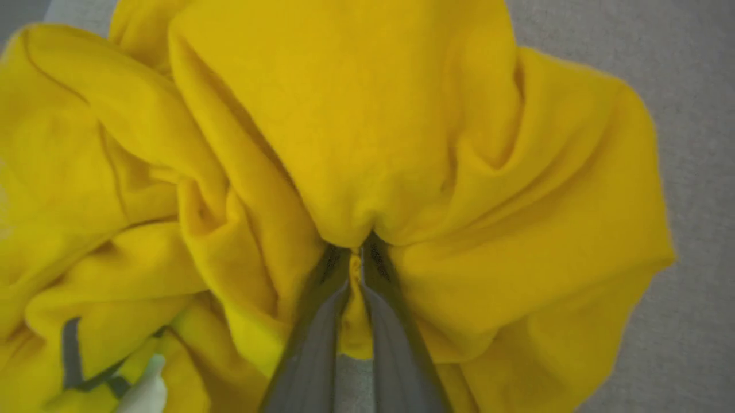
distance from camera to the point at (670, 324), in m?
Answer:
Maybe 0.11 m.
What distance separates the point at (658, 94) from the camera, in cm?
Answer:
Somewhere near 14 cm.
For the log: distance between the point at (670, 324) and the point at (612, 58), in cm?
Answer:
They're about 13 cm apart.
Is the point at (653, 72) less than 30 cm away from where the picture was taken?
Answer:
Yes.
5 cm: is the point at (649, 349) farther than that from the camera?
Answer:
Yes.
